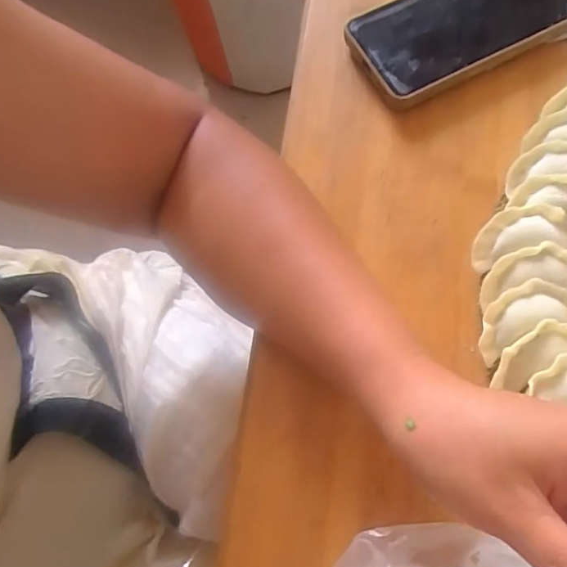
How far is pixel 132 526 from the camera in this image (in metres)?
0.432

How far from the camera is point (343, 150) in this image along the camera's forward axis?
14.31 inches

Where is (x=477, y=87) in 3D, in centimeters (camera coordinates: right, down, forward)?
(13.6, -13.5, 35.8)

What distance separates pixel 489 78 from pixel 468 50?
0.024m

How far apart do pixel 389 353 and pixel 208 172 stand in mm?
147

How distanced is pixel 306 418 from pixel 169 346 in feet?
0.549

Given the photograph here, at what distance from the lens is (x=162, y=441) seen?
1.312ft

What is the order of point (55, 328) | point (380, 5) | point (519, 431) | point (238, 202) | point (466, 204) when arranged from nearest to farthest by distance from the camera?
point (519, 431), point (238, 202), point (466, 204), point (380, 5), point (55, 328)

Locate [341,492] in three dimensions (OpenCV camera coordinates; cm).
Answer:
(3.4, 11.5, 28.1)

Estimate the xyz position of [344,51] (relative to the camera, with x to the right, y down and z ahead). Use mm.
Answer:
(49, -168, 394)

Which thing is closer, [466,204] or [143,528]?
[466,204]

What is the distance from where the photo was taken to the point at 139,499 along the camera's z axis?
444mm

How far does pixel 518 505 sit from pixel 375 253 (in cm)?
19.1

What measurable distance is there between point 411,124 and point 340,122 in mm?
49

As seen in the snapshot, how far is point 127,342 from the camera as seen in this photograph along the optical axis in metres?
0.453

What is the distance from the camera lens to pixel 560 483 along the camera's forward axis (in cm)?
17.0

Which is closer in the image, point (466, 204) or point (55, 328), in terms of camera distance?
point (466, 204)

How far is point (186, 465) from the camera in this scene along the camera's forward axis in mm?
385

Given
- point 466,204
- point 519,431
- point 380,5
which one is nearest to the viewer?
point 519,431

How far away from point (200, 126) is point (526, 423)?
23.5 centimetres

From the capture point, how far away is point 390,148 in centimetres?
35.4

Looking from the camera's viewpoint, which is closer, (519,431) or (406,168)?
(519,431)

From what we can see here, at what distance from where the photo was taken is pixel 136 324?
465 millimetres
